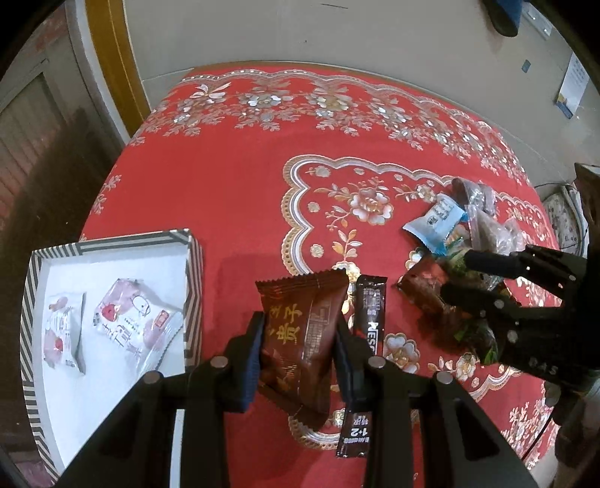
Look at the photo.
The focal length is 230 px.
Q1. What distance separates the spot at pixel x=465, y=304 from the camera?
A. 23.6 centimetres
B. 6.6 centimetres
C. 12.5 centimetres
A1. C

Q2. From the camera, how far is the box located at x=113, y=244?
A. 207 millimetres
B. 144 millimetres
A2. B

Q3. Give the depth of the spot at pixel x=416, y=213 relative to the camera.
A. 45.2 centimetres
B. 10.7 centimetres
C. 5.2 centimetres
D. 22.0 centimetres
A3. D

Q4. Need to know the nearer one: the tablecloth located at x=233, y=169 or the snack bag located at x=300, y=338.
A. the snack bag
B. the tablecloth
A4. A

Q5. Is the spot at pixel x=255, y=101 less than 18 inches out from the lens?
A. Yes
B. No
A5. A

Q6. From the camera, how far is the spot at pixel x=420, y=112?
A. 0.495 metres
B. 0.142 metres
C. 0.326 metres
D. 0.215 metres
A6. C

